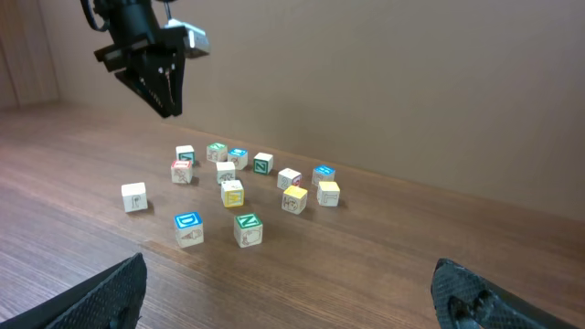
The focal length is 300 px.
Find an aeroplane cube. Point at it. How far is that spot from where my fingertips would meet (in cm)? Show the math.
Where the fingertips would meet: pixel (289, 272), depth: about 9.5 cm
Aeroplane cube: pixel (249, 225), depth: about 37.3 cm
Forward = object depth - fingertip depth = 37.3 - 9.5 = 27.8 cm
Right of the fingertips: about -5.1 cm
Down from the fingertips: about 4.3 cm
Distance = sqrt(forward^2 + right^2 + down^2) = sqrt(27.8^2 + (-5.1)^2 + 4.3^2) = 28.6 cm
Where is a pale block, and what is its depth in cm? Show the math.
Location: (132, 190)
Opposite edges: (132, 183), (136, 210)
Span in the image = sqrt((136 - 132)^2 + (210 - 183)^2) = 27 px
True span: about 4.0 cm
Depth = focal length * true span / span in the image = 300 * 4.0 / 27 = 44.4 cm
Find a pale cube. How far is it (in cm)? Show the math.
Location: (295, 193)
Opposite edges: (290, 211), (298, 188)
Span in the image = sqrt((298 - 290)^2 + (211 - 188)^2) = 24 px
True span: about 3.8 cm
Depth = focal length * true span / span in the image = 300 * 3.8 / 24 = 47.5 cm
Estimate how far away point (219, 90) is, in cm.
69.7
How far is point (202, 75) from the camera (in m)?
0.701
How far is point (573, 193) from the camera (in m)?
0.502
